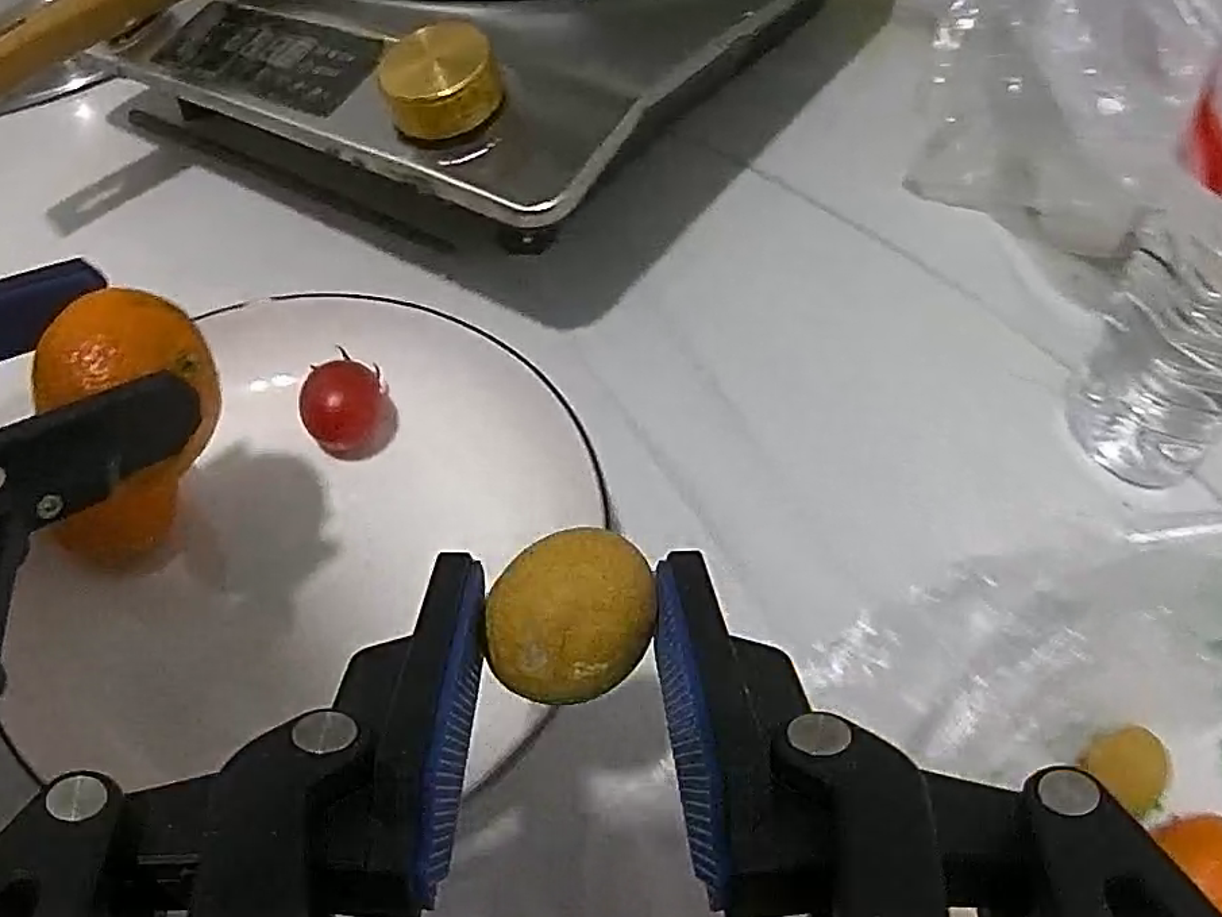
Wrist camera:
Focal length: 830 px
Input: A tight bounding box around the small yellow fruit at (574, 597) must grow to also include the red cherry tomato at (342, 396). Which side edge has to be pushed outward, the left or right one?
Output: Left.
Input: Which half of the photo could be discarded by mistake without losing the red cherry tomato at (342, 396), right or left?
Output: Right.
